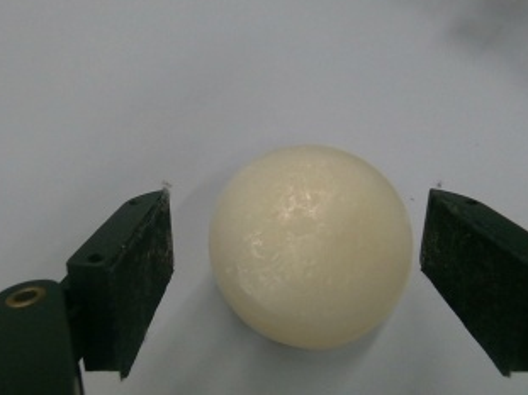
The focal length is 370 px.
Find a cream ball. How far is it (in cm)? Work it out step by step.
Pixel: (311, 244)
Endpoints: (209, 246), (411, 246)
Apparent size = 411 - 209 = 202 px
True size: about 6.1 cm
Depth = focal length * true size / apparent size = 370 * 6.1 / 202 = 11.2 cm
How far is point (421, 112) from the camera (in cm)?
17.9
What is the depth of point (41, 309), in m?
0.062
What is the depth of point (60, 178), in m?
0.161
